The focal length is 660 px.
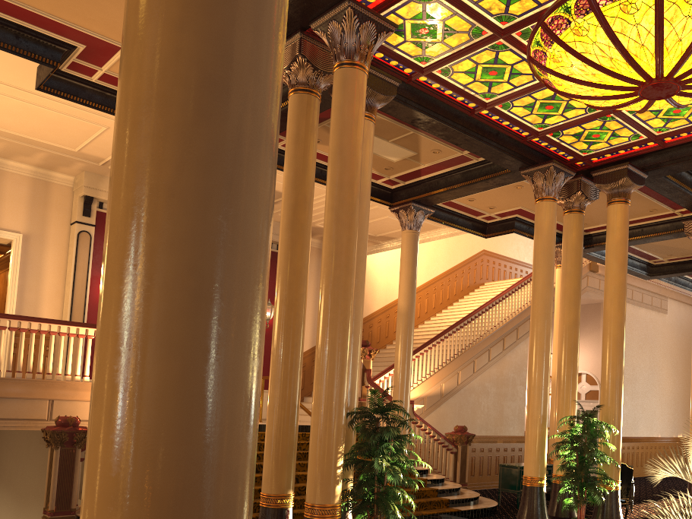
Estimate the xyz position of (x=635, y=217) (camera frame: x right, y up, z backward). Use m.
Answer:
(6.18, 0.91, -13.98)

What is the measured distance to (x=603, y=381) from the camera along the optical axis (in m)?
10.00

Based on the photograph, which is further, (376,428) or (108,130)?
(108,130)

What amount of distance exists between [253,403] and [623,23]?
266 inches

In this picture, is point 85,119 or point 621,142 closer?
point 621,142

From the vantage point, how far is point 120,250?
54.9 inches

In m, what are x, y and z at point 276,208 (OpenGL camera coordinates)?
(-1.56, 1.11, -15.57)

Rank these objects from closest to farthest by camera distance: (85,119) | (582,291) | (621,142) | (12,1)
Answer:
(12,1), (621,142), (85,119), (582,291)

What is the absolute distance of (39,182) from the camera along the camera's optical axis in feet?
46.1

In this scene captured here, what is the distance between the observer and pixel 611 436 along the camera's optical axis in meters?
9.69

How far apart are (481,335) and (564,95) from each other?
8591mm

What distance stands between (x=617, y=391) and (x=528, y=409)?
1408mm

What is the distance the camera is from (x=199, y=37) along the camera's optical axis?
4.80 feet

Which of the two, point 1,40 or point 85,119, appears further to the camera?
point 85,119

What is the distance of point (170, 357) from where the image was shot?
1.32 m

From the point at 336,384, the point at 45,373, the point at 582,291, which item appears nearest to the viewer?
the point at 336,384

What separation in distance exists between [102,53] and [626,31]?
20.8 feet

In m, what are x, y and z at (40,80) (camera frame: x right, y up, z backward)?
(-3.95, 2.25, -9.46)

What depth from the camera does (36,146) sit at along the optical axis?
12888 millimetres

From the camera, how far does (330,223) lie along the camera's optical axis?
269 inches

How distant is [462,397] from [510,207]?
4.67 m

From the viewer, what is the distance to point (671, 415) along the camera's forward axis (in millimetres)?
22269

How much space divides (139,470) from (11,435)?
17.3 meters
